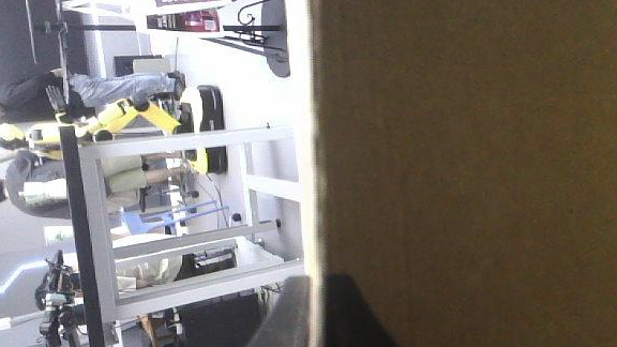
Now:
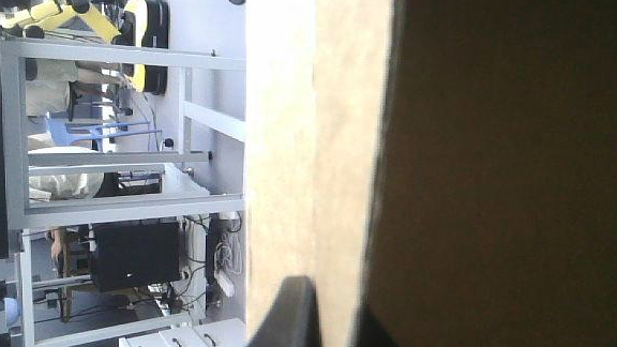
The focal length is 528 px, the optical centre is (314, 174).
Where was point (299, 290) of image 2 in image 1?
on the gripper
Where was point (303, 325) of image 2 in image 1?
on the gripper
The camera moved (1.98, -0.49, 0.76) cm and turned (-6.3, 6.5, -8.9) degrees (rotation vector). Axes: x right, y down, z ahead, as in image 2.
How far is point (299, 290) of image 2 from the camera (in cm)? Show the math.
Match in image 1: it moves with the camera, so can't triangulate
Depth ~ 10.7 cm
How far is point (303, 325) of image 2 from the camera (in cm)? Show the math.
Match in image 1: it moves with the camera, so can't triangulate
Depth ~ 9.3 cm
